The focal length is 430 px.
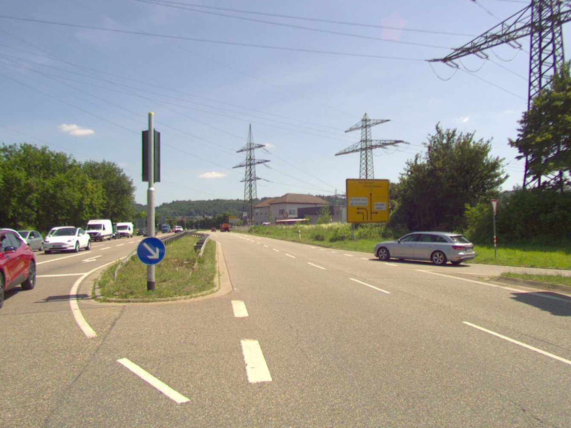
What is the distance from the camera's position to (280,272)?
14133 mm

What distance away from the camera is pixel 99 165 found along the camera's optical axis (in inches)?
3038

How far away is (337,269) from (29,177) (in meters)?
47.3

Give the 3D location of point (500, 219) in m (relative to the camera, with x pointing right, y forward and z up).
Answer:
(13.46, 26.76, -0.32)

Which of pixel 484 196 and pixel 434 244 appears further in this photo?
pixel 484 196

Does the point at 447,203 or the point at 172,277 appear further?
the point at 447,203

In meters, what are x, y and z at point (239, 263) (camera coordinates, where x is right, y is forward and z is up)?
(-1.90, 17.60, -2.00)

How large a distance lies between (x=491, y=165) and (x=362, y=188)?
10722 millimetres

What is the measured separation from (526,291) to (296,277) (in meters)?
5.96

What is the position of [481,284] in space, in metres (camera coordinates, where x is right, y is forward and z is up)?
(5.32, 11.60, -1.85)

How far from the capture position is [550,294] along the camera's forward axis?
32.1 ft

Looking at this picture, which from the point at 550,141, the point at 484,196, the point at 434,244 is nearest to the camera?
the point at 434,244

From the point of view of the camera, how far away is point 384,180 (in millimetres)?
34235

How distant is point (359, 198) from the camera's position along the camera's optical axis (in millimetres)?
33790

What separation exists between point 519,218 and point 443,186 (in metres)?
7.78

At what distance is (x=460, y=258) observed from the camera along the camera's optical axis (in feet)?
58.2

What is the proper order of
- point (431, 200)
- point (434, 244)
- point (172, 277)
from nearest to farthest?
point (172, 277)
point (434, 244)
point (431, 200)

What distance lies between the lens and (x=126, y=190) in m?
78.7

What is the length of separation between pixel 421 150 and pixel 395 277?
24.8m

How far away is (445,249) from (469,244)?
3.23 ft

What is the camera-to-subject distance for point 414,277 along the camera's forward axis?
12.9 m

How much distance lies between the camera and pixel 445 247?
1816 cm

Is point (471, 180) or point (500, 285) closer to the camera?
point (500, 285)
